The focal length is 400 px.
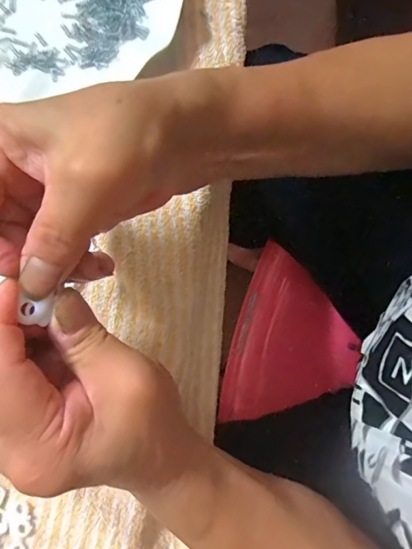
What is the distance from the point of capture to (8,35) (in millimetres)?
260

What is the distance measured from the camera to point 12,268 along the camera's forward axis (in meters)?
0.153

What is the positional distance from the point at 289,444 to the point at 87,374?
276mm

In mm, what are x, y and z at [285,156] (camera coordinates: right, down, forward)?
(42, -64, 213)

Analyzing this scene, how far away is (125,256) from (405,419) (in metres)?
0.189

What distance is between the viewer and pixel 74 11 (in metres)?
0.264

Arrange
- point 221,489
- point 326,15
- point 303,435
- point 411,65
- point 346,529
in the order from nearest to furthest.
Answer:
point 221,489 → point 411,65 → point 346,529 → point 303,435 → point 326,15

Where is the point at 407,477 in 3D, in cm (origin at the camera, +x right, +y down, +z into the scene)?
(10.1, 10.3, 22.8)

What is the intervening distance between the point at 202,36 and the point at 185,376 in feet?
0.782

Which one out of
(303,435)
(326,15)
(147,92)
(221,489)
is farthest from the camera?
(326,15)

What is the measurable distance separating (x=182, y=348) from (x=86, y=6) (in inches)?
9.92

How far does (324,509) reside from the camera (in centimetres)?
25.5

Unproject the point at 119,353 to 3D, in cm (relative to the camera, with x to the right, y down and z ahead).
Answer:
(-3.8, 3.3, 16.9)

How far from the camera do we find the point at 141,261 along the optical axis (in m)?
0.246

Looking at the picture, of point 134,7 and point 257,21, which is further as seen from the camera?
point 257,21

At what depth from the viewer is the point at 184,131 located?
0.164 meters

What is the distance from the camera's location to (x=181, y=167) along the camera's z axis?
175 millimetres

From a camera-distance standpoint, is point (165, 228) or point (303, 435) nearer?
point (165, 228)

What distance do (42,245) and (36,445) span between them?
0.240 feet

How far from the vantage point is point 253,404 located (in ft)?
1.559

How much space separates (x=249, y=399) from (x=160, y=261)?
28.0 cm

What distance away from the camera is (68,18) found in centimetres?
26.4

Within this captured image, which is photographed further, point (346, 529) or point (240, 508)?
point (346, 529)
